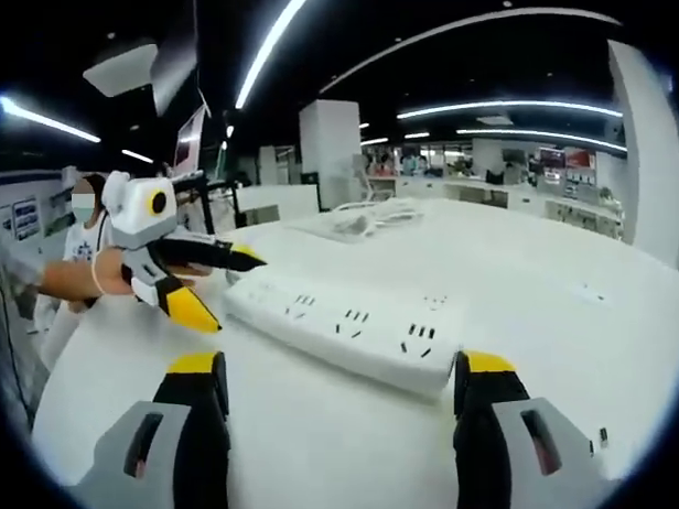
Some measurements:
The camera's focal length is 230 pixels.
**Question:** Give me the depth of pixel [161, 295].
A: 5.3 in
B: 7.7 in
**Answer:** A

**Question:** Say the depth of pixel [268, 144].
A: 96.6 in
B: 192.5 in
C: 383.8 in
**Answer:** B

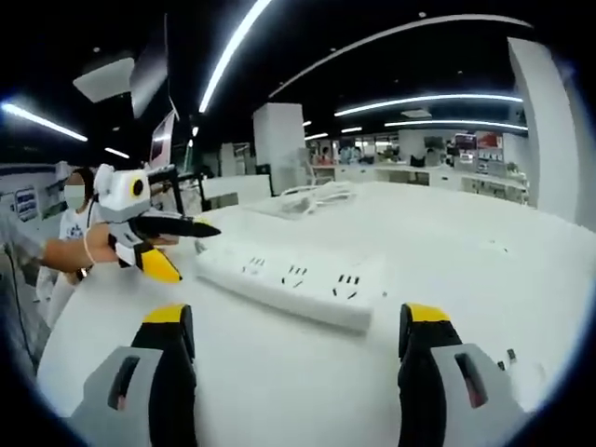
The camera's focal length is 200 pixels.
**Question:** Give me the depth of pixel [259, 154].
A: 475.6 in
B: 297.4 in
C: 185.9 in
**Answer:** C

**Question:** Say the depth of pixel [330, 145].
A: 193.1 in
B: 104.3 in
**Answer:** A

